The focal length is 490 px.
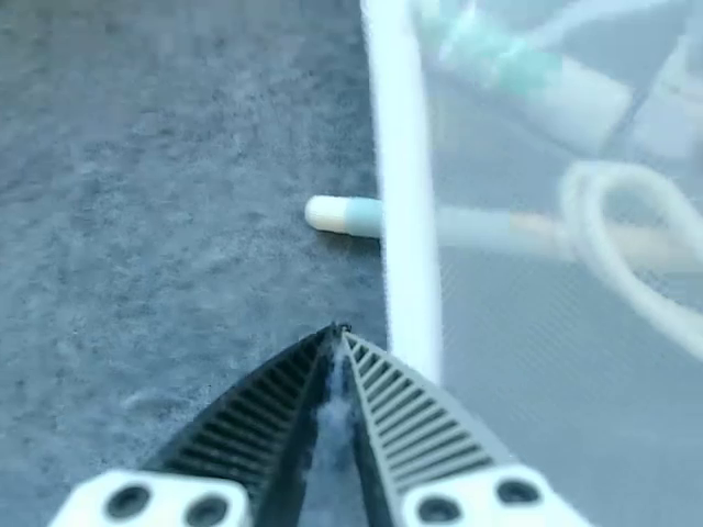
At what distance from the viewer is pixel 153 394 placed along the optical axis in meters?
0.166

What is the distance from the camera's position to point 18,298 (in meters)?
0.189

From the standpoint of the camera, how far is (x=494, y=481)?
3.07 inches

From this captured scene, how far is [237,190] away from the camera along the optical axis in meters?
0.176

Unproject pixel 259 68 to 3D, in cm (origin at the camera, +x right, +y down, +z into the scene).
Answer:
(-3.3, -7.2, 18.5)

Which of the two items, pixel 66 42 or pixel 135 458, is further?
pixel 66 42

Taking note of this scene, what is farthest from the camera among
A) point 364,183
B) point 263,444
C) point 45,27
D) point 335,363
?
point 45,27

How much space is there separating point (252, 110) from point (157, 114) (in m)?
0.040

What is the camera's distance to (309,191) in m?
0.169

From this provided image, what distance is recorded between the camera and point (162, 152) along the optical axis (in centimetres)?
18.8

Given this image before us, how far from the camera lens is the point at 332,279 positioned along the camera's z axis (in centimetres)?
16.0

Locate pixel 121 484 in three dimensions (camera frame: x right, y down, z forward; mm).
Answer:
(-35, 34, 76)

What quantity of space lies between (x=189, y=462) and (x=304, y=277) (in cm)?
8.4

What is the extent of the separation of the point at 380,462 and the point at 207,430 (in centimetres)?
3.2

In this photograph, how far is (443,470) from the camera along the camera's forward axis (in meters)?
0.083

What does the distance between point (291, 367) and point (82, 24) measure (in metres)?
0.192

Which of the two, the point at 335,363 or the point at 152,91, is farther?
the point at 152,91

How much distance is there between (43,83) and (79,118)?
0.096 ft

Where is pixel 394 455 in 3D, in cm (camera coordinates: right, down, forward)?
(0.8, 3.4, 8.8)

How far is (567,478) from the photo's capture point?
5.25 inches

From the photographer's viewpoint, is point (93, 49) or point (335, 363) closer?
point (335, 363)

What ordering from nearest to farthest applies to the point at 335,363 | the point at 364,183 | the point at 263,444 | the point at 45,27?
the point at 263,444 → the point at 335,363 → the point at 364,183 → the point at 45,27

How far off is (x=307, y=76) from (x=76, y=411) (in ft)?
0.467
